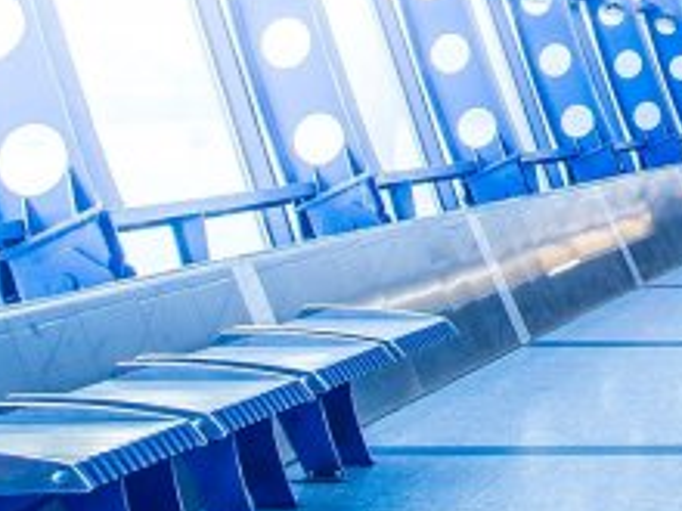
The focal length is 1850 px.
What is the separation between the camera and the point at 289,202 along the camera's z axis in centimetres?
890

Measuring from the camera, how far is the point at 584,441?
5.79 metres

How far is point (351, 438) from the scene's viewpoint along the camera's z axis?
5.59 meters

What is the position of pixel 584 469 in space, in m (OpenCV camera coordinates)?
(0.67, 0.60, 5.34)

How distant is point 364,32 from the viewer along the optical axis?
39.4 feet

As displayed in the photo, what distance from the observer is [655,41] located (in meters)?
18.7

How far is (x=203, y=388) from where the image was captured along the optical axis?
4695 mm

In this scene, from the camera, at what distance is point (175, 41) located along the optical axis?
9492 mm

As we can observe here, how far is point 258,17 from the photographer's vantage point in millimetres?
9701

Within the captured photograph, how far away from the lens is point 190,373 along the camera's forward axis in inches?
196
